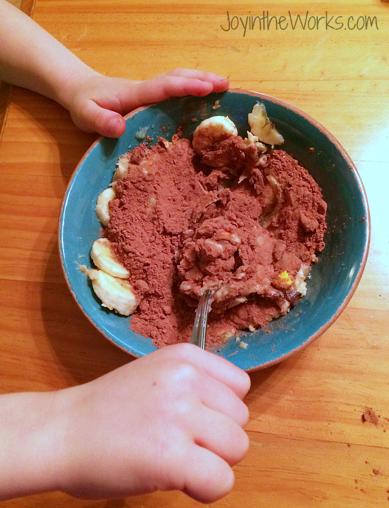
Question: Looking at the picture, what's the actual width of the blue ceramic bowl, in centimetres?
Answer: 17.3 cm

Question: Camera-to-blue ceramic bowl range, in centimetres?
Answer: 24.6 cm

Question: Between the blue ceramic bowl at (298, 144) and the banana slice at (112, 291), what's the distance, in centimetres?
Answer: 13.9 cm

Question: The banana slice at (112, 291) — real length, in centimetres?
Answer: 4.0 cm

